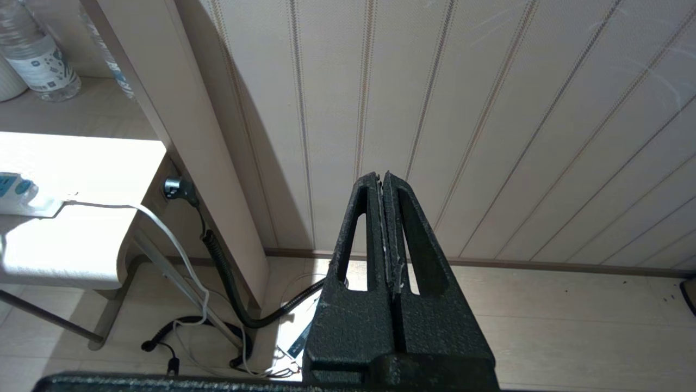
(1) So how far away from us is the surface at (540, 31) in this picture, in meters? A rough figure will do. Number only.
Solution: 0.55
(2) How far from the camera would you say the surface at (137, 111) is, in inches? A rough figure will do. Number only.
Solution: 23
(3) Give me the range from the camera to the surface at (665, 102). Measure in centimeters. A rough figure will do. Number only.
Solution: 64
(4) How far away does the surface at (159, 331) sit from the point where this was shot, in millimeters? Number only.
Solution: 1100
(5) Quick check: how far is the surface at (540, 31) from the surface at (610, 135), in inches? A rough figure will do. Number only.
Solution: 12
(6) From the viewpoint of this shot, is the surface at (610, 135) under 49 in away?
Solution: Yes
